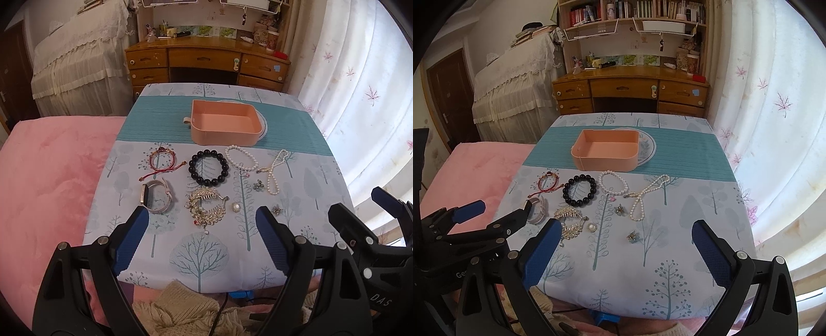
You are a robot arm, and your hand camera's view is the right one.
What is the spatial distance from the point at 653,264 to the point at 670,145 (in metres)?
0.352

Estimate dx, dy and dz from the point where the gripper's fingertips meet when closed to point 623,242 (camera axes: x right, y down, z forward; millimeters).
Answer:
(-7, 87, 158)

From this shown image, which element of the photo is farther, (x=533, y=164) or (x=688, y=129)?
(x=688, y=129)

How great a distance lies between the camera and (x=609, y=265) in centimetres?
25.8

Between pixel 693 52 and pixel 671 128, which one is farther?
pixel 693 52

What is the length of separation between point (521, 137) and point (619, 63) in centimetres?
127.0

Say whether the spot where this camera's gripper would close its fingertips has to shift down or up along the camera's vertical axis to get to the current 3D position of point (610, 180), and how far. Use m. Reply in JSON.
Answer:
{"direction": "up", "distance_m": 0.031}

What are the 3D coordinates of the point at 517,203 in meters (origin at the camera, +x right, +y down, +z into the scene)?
(-0.297, 0.070, 0.353)

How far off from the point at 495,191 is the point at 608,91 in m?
0.965

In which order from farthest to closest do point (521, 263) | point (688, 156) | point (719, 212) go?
point (688, 156) > point (719, 212) > point (521, 263)

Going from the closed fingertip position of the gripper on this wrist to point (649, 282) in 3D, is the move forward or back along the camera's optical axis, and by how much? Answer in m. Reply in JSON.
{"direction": "forward", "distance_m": 0.103}

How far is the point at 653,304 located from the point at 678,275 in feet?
0.230

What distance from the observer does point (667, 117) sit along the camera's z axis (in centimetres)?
60.3

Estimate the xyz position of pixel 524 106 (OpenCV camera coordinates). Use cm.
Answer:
(-91.2, -64.2, 110.1)

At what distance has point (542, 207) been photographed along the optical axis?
335 millimetres

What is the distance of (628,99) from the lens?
1.058 metres

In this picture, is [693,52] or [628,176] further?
[693,52]

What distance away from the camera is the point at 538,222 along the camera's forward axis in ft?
1.047

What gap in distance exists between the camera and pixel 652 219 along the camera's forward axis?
317 millimetres

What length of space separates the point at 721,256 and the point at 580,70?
1.503 meters

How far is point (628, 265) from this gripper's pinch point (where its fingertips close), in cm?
17.6

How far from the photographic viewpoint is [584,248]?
0.925 feet

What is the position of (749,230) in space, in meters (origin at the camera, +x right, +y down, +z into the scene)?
(0.285, 0.121, 0.270)

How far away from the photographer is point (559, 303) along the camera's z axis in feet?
0.676

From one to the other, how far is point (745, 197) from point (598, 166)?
20.60 inches

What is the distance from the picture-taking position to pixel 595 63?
117.0 cm

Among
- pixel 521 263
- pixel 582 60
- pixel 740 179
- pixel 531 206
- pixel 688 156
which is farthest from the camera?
pixel 582 60
